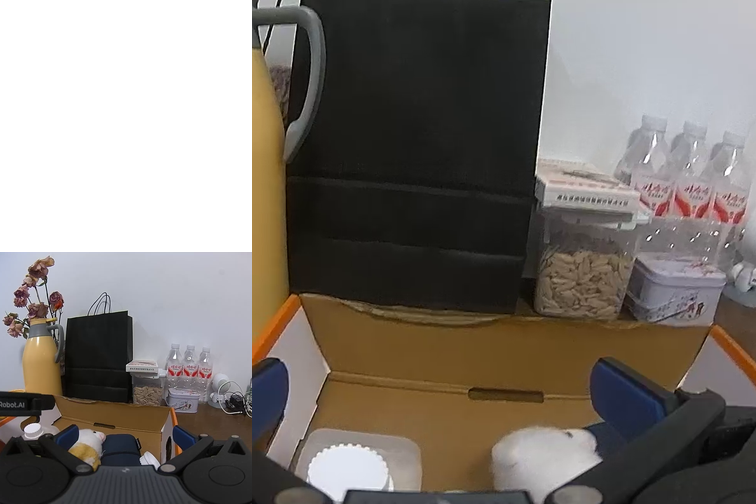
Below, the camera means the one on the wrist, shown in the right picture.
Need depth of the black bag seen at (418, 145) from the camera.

45.1 centimetres

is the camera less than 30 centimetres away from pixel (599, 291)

no

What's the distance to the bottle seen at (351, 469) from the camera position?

18.9 centimetres

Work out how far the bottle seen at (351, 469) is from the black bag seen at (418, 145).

33.2 centimetres

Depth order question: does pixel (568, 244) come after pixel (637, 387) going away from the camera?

yes

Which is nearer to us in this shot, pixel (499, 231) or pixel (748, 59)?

pixel (499, 231)

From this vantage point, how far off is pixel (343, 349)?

33.4 centimetres

